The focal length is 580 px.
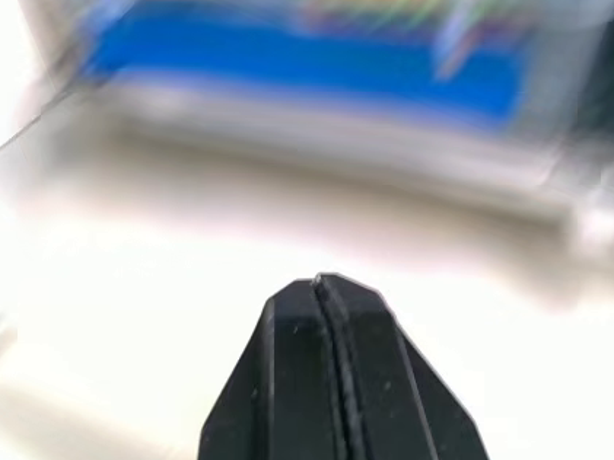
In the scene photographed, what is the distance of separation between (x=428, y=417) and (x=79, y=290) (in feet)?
0.635

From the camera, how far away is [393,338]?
0.238ft

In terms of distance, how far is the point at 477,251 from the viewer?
20.2 cm

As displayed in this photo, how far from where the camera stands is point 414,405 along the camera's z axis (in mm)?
64

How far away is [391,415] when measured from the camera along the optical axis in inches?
2.44

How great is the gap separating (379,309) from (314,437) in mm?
23

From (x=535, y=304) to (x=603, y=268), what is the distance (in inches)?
1.02

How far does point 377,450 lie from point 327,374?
1.1 cm

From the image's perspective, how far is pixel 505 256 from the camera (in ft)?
0.656

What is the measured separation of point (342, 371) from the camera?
0.219ft

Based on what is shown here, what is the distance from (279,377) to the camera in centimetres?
6.5

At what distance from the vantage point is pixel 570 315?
18.9 cm

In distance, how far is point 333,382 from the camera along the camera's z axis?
0.066 m

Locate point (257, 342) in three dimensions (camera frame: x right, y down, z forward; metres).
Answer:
(-0.007, 0.015, 0.076)

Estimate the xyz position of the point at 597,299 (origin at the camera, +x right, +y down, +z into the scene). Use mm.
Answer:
(96, 23, 190)

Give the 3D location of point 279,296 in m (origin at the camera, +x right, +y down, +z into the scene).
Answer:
(-0.004, 0.010, 0.082)
